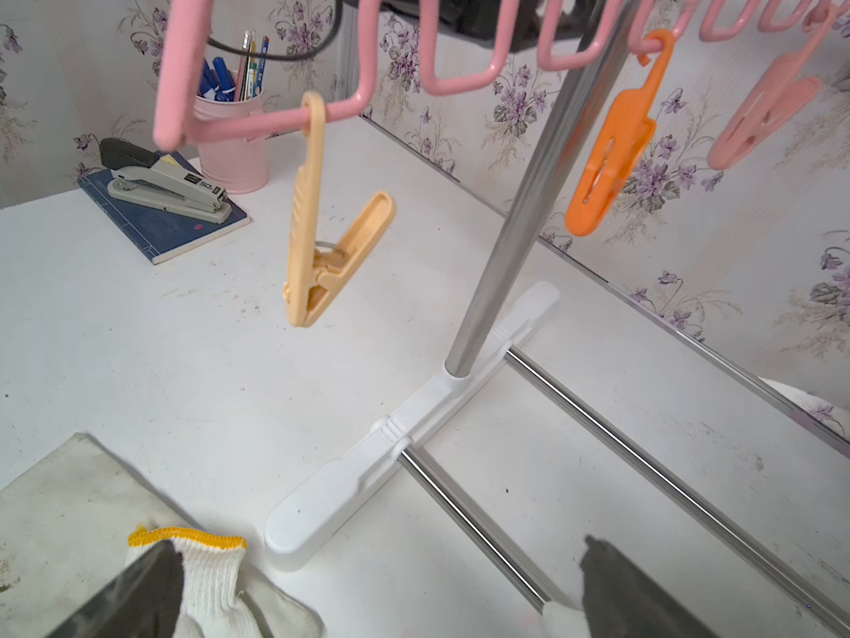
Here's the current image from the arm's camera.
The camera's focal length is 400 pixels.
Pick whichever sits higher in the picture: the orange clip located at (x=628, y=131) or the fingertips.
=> In the picture, the orange clip located at (x=628, y=131) appears higher than the fingertips.
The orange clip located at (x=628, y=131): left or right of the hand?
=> Relative to the gripper, the orange clip located at (x=628, y=131) is on the right.
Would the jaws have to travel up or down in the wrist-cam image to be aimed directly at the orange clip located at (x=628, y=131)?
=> To point straight at the orange clip located at (x=628, y=131), the robot's hand shifts in its camera picture up.
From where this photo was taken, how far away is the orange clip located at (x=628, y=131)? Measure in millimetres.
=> The camera's distance to the orange clip located at (x=628, y=131) comes out to 185 millimetres.
